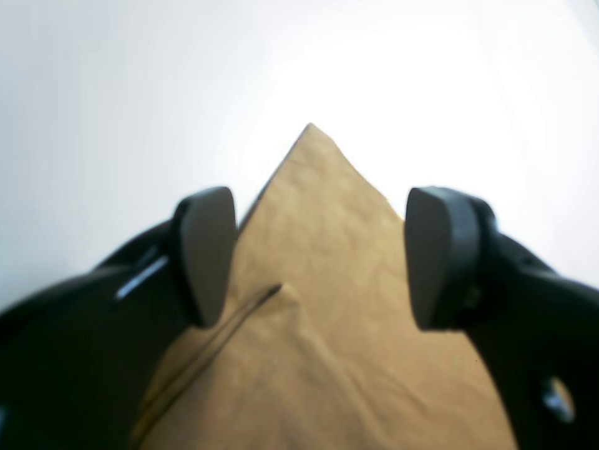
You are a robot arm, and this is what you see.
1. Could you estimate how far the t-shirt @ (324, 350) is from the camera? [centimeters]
approximately 22.0 centimeters
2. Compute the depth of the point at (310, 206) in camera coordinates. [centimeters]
approximately 23.4 centimeters
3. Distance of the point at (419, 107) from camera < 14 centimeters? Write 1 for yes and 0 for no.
0
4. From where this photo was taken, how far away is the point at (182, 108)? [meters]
approximately 0.216 meters
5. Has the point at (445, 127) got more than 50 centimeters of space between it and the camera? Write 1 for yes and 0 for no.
0
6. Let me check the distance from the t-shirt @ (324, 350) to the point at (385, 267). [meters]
approximately 0.074 meters
